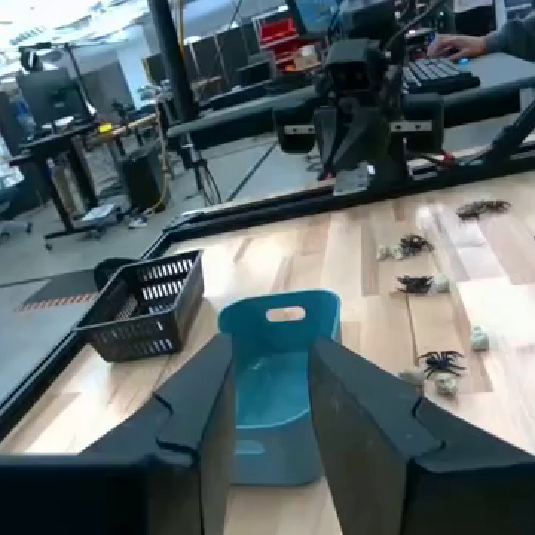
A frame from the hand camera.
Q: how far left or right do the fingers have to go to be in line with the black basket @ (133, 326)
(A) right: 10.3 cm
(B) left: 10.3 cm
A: B
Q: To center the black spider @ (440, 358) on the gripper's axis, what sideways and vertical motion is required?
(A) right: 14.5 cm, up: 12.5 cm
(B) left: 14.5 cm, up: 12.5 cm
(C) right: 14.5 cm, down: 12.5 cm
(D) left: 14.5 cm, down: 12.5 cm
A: C
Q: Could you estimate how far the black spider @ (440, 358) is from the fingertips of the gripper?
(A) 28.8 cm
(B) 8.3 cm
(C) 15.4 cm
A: A
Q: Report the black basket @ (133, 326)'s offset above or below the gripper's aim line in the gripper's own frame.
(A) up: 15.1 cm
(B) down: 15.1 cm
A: B
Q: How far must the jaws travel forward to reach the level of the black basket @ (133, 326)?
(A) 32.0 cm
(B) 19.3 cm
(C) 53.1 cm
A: A
